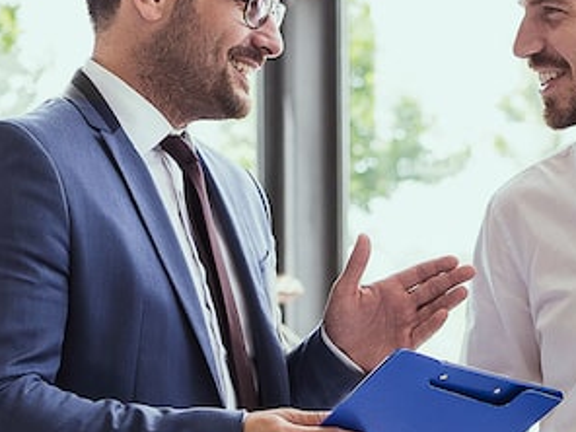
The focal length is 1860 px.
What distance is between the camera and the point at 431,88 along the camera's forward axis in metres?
6.55

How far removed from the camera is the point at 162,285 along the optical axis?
1949mm

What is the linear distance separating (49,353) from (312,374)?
1.37 feet

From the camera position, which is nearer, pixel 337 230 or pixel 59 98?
pixel 59 98

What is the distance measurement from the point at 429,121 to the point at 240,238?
4.47m

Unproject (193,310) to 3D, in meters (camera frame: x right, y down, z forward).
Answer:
(-0.10, 0.10, 1.97)

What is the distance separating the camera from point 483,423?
1.73m

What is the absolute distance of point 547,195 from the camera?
232 cm

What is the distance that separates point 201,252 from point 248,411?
207mm

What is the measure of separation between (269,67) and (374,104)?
1.47 ft

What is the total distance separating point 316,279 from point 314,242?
136mm

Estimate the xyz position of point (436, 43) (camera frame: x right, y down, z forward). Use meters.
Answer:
(0.52, -0.60, 6.52)

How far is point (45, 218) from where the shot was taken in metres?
1.87

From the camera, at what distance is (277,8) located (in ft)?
7.36

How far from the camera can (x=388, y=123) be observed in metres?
6.73

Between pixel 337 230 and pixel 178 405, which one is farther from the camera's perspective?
pixel 337 230

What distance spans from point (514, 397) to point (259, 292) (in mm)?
538

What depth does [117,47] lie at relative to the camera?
2148 millimetres

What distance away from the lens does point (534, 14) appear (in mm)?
2375

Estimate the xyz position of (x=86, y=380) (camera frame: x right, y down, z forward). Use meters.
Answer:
(-0.20, 0.17, 1.92)
